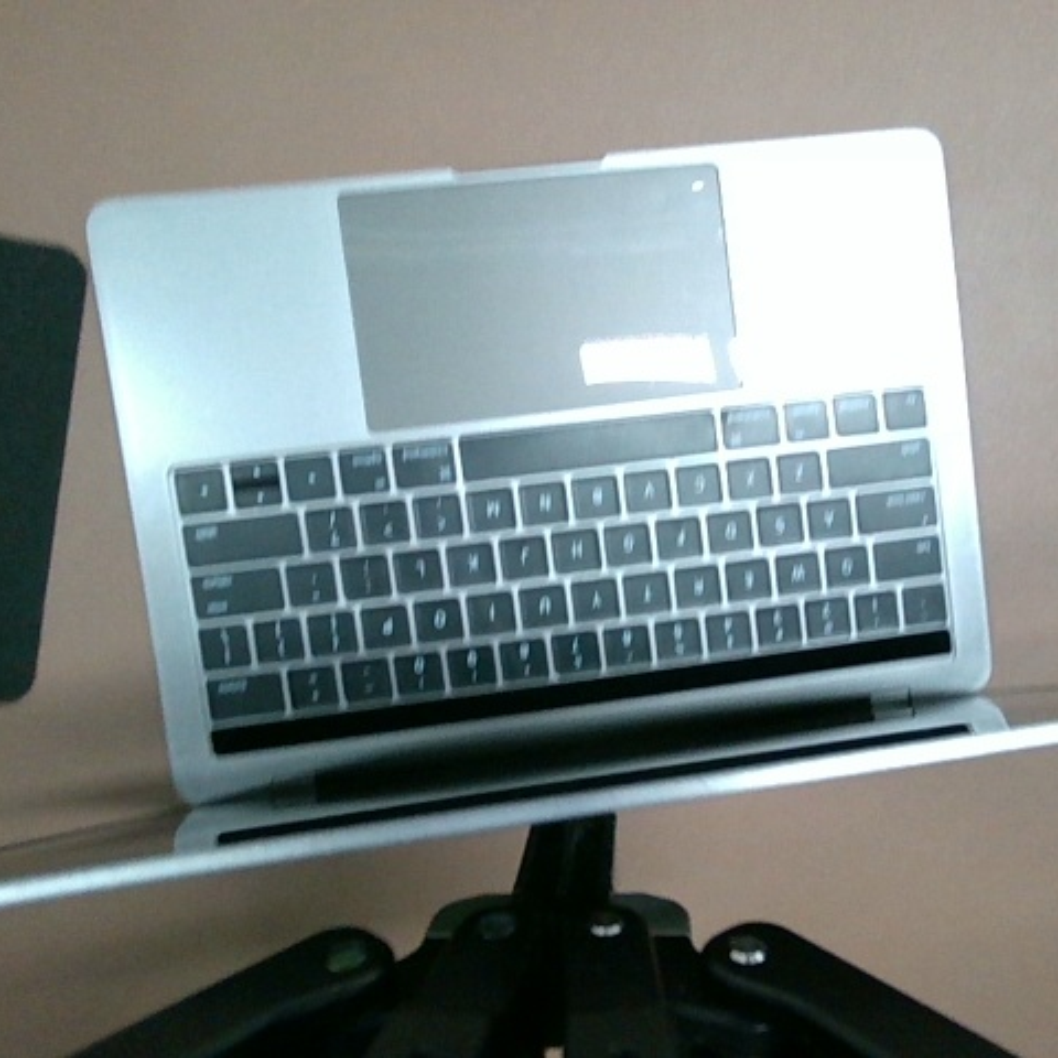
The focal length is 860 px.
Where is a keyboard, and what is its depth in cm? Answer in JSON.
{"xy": [468, 574], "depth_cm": 30.7}
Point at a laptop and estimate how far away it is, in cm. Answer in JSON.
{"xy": [516, 457], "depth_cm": 30.7}
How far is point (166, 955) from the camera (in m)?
0.311
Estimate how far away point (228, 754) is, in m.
0.304
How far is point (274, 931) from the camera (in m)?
0.314
